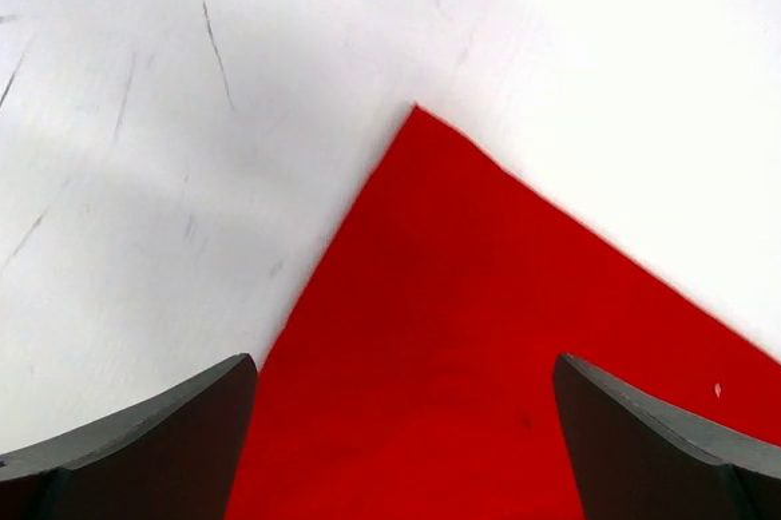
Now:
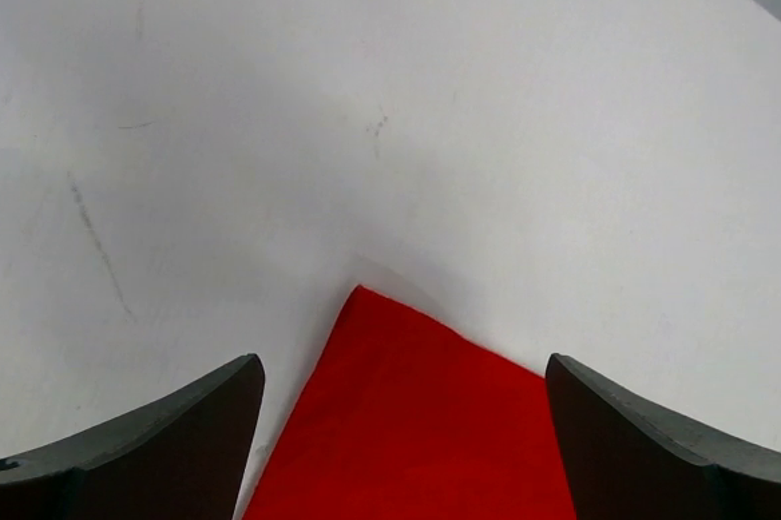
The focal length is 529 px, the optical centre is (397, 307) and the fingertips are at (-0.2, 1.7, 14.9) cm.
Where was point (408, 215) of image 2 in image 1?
[460, 57]
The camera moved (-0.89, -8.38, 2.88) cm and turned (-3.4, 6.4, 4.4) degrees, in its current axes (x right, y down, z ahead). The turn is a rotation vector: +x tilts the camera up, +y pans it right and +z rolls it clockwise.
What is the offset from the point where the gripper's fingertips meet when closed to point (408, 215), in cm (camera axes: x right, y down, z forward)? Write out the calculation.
Same point in image 1: (460, 57)
Lens distortion: small
Without the rotation = (460, 57) rotated by (3.4, -6.4, -4.4) degrees = (381, 17)
Shift in y = 17 − 215 = -198 px
Pixels from centre = 17 − 307 = -290 px
Depth = (focal length × move down − pixels from centre × move ahead) ÷ shift = (529 × (-8.38) − (-290) × 2.88) ÷ (-198) = (-4433.02 − (-835.2)) ÷ (-198) = -3597.82 ÷ (-198) = 18.2 cm
Right of the camera = (x − centre x) × depth ÷ focal length = (408 − 397) × 18.2 ÷ 529 = 0.4 cm
Down from the camera = (y − centre y) × depth ÷ focal length = (215 − 307) × 18.2 ÷ 529 = -3.2 cm
Offset = (right, down, depth) − fingertips = (0.4, -3.2, 18.2) − (-0.2, 1.7, 14.9) = (0.6, -4.9, 3.3) cm
Between the fingers? no
